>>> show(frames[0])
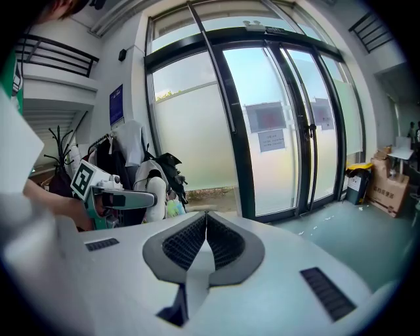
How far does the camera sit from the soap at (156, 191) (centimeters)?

~17 centimetres

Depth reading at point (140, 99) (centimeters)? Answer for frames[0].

~93 centimetres

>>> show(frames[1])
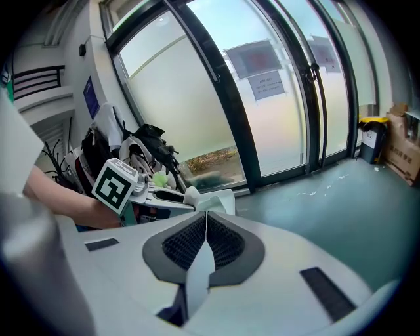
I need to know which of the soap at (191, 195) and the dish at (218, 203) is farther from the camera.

The dish

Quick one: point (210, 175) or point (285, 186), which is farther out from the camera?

Point (210, 175)

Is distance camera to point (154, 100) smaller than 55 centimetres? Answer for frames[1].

No

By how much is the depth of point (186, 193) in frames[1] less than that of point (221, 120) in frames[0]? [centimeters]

83 centimetres

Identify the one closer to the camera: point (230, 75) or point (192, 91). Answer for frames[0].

Point (230, 75)

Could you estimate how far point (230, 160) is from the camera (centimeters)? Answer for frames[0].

~110 centimetres

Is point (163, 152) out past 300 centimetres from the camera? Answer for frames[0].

No

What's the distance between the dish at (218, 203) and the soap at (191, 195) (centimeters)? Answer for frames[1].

~10 centimetres

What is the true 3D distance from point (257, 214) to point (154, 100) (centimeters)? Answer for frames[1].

~165 centimetres

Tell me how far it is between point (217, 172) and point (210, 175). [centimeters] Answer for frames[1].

~12 centimetres

